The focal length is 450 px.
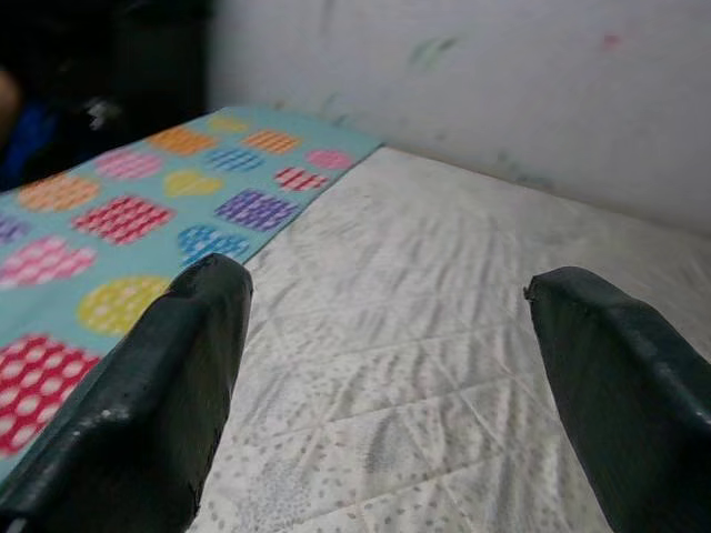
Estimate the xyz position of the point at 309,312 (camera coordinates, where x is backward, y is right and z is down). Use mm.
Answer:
(-696, -72, 77)

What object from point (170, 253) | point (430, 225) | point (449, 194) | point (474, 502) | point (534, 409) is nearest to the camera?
point (474, 502)

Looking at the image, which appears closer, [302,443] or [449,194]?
[302,443]

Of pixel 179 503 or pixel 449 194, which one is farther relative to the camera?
pixel 449 194

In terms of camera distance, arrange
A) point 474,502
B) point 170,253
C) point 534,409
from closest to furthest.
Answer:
point 474,502 → point 534,409 → point 170,253

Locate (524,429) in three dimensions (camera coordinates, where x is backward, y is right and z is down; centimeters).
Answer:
(-57.5, 21.5, 21.2)

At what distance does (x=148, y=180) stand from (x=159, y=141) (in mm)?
200

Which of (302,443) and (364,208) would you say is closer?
(302,443)

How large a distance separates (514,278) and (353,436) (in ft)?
1.61

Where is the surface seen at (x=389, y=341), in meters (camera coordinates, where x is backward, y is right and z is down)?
(-0.669, 0.049, 0.117)

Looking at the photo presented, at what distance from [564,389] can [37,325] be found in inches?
27.14

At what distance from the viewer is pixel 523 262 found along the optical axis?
923mm

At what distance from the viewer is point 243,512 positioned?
44.1cm

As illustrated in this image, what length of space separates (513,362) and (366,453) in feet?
0.93

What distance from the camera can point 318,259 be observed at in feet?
2.69

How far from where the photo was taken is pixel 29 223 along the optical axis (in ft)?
2.57

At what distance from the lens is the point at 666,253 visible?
1066 mm

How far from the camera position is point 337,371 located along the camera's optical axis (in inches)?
23.84

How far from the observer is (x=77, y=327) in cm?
60.4

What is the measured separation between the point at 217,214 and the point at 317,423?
1.686 feet

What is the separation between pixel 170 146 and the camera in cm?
110.7

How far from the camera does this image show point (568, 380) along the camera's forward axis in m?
0.09

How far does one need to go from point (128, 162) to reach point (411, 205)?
2.128 ft
